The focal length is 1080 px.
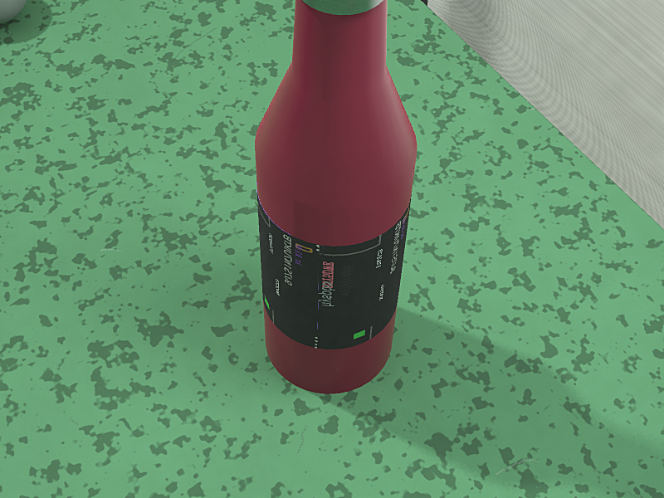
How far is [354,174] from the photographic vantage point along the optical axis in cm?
37.6

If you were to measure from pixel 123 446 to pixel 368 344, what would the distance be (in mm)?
117

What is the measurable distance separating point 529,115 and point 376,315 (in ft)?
0.653

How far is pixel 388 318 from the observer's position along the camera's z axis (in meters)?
0.466

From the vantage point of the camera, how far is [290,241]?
407 millimetres

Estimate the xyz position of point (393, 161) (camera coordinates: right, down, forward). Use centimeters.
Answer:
(2.1, -3.1, 38.2)

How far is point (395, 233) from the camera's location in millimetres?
413

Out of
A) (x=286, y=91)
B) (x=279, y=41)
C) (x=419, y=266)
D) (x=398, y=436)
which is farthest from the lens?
(x=279, y=41)

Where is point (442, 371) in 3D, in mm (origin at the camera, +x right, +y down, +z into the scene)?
(51, 57, 503)

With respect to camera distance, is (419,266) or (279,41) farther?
(279,41)

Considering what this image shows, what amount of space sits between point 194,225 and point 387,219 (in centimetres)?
17.4

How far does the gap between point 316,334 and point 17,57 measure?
277mm

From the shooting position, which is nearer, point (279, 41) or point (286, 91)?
point (286, 91)

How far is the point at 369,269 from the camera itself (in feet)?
1.375

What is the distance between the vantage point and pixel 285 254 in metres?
0.416

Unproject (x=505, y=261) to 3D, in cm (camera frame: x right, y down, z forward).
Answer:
(8.7, 0.6, 54.0)

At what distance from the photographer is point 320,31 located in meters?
0.337

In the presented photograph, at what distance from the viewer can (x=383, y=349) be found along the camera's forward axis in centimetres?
48.7

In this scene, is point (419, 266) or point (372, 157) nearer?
point (372, 157)

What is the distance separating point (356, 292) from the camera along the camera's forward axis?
429mm

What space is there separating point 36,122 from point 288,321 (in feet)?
0.714

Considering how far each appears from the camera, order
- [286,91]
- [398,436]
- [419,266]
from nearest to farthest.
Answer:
[286,91]
[398,436]
[419,266]
